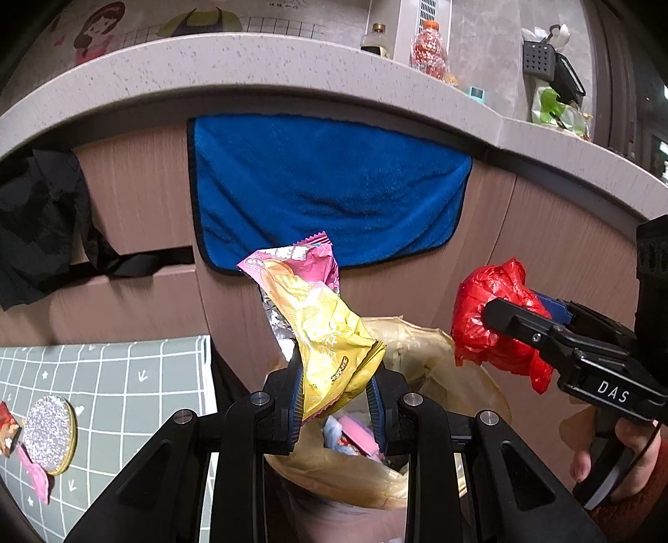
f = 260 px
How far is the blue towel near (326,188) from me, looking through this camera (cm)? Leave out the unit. 25.3
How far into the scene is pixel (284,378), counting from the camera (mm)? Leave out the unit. 90
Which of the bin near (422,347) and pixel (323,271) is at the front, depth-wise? pixel (323,271)
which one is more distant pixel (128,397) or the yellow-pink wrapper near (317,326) pixel (128,397)
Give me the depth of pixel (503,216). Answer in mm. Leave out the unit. 325
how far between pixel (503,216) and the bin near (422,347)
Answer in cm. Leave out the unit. 23.7
